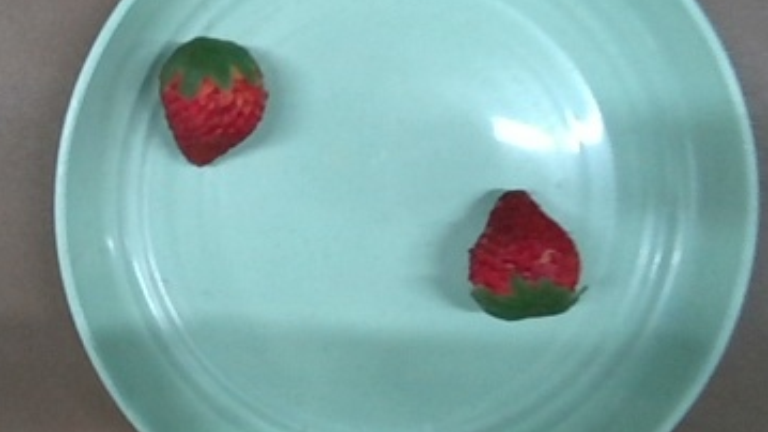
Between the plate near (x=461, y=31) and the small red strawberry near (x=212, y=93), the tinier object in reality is the small red strawberry.
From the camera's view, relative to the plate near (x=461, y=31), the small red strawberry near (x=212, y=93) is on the left.
